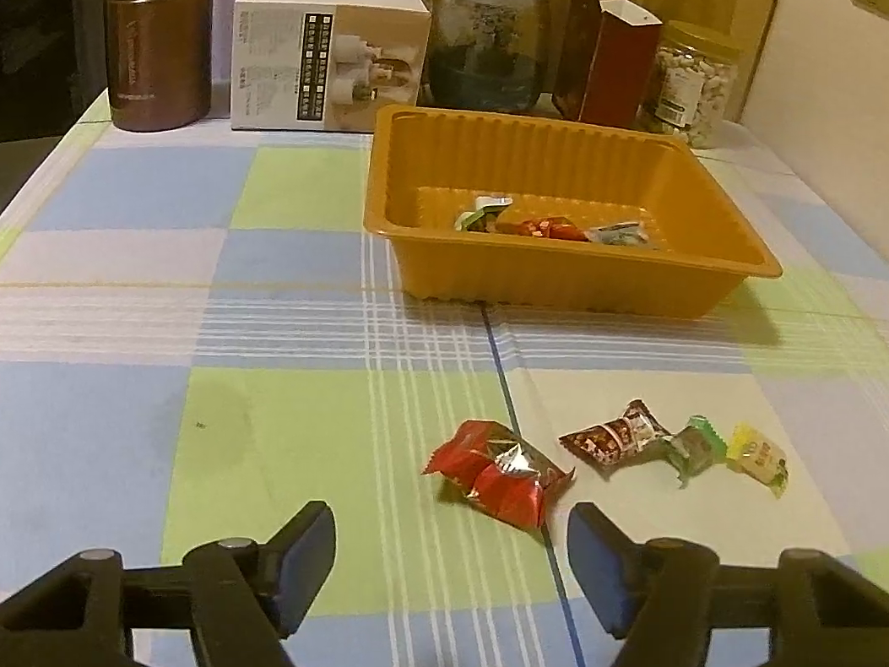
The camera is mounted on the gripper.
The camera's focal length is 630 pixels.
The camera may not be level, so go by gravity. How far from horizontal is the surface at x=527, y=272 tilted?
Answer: About 73 deg.
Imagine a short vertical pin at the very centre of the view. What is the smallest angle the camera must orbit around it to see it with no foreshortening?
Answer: About 40 deg.
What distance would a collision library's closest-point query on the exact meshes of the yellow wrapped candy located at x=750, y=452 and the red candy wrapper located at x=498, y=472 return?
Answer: About 10 cm.
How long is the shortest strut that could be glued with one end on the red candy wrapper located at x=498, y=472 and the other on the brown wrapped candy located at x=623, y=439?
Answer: About 3 cm.
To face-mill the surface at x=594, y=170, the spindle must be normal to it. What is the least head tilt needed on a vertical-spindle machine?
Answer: About 76 deg.
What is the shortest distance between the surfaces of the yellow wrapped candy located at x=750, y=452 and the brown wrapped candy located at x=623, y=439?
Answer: About 4 cm.
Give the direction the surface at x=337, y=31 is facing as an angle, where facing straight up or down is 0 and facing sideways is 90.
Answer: About 88 deg.
